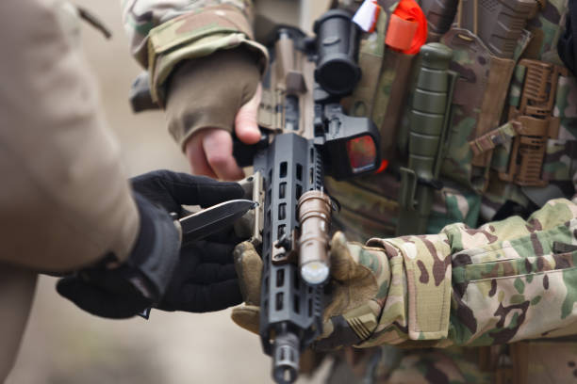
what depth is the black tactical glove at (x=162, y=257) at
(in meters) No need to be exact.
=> 0.81 meters
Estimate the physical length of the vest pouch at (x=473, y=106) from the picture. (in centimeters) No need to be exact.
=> 18 centimeters
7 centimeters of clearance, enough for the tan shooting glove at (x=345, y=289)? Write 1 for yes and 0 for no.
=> 0
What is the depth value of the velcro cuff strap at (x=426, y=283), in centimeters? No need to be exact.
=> 92 centimeters
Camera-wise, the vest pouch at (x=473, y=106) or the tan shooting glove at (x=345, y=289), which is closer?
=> the tan shooting glove
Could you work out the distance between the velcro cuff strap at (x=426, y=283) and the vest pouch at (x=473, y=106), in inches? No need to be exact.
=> 11 inches
